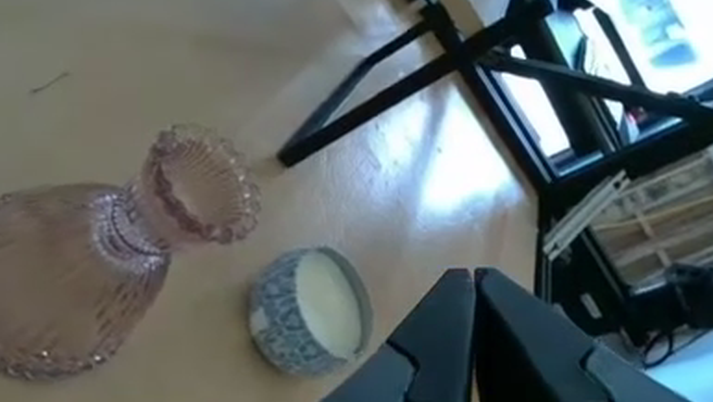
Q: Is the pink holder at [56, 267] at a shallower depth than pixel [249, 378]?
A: Yes
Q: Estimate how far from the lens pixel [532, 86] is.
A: 92.9 cm
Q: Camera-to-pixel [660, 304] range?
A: 83.0 cm
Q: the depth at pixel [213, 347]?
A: 27.4 cm
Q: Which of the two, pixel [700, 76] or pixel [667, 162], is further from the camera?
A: Pixel [700, 76]
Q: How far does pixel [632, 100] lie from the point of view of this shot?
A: 67.6 cm
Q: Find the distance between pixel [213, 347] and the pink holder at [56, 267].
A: 9.2 cm
